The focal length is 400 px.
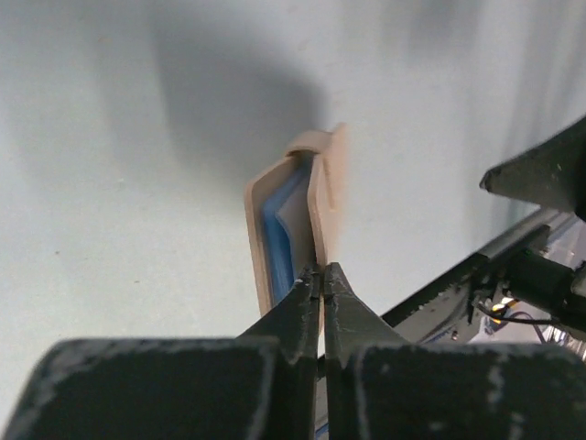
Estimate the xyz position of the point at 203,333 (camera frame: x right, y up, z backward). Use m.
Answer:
(-0.049, -0.063, -0.223)

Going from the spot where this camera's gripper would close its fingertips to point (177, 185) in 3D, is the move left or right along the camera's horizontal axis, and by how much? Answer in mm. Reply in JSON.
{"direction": "left", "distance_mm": 64}

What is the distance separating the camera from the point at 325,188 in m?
0.157

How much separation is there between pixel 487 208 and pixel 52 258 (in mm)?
380

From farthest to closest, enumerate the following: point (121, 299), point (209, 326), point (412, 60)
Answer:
point (412, 60) → point (209, 326) → point (121, 299)

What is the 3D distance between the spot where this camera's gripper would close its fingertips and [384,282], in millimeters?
185

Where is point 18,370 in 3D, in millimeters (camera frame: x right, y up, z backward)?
(-111, -62, -170)

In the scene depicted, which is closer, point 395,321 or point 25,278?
point 25,278

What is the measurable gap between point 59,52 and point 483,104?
0.306 meters

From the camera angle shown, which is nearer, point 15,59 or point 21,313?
point 15,59

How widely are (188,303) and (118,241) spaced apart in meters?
0.052

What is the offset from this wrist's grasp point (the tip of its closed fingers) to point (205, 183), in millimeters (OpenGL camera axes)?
(-53, 36, -43)

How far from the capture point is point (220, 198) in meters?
0.200

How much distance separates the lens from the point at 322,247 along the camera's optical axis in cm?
13.6

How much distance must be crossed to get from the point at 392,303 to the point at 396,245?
0.198ft

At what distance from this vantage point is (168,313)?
204 millimetres

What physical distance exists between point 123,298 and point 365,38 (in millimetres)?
185

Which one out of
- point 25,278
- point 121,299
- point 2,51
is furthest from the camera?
point 121,299

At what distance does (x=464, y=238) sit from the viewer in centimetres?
38.7

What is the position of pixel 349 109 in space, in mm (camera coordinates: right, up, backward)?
(34, 65, -232)

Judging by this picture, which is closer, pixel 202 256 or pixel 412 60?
pixel 202 256

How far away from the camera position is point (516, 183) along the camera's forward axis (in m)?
0.226

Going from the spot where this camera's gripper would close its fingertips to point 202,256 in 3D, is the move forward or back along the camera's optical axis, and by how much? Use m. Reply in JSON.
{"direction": "forward", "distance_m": 0.056}

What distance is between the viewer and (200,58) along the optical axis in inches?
6.70

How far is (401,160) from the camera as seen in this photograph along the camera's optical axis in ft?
0.916

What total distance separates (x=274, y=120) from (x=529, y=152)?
0.150m

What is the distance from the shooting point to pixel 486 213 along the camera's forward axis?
0.398m
